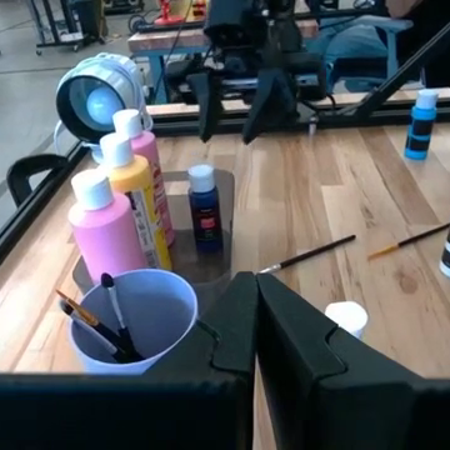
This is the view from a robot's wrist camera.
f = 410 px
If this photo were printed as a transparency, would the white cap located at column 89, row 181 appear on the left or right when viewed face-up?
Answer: Left
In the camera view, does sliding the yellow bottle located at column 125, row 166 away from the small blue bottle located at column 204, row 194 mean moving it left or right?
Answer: Left
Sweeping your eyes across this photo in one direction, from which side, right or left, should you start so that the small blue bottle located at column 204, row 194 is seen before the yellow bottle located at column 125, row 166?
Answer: Right
